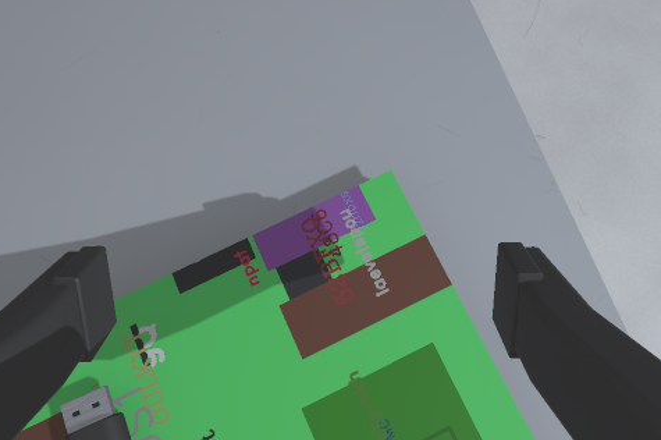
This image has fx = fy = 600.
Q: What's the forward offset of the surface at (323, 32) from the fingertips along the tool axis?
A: Approx. 0.113 m
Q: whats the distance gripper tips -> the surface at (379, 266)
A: Approx. 0.056 m
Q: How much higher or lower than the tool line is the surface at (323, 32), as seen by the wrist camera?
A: Up 0.049 m
